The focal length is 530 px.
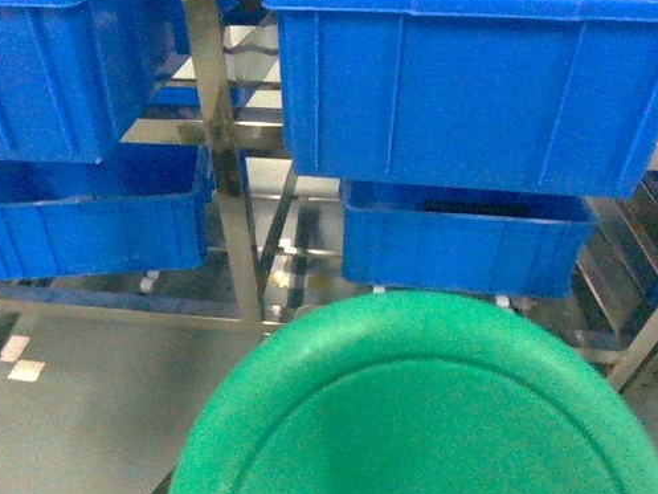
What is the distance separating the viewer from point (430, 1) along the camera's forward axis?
0.396m

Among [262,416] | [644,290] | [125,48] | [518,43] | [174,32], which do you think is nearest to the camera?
[262,416]

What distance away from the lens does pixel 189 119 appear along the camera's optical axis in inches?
25.70

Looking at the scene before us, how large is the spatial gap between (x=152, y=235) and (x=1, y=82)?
1.690 ft

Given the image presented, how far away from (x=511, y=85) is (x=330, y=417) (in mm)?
398

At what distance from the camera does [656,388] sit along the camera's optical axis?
1066 millimetres

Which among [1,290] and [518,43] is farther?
[1,290]

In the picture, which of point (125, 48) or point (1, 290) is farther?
point (1, 290)

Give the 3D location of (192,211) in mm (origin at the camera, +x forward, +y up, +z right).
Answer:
(964, 67, -252)

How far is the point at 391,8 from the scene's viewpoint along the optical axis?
405mm

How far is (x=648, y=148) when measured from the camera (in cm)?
46.8

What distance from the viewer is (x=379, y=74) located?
0.448 meters

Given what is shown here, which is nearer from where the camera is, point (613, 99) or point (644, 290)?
point (613, 99)

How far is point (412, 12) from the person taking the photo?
0.402 m

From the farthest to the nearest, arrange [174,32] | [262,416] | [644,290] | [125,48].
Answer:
1. [644,290]
2. [174,32]
3. [125,48]
4. [262,416]

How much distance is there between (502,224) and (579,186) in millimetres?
431

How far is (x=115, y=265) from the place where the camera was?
100.9cm

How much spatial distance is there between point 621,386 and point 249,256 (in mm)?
726

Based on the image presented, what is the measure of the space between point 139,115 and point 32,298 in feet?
1.748

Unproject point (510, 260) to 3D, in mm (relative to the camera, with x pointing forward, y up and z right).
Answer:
(965, -23, 326)

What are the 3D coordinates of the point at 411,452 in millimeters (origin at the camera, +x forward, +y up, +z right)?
(129, -49, 20)

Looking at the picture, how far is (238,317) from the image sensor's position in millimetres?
955

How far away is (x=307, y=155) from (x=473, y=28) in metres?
0.181
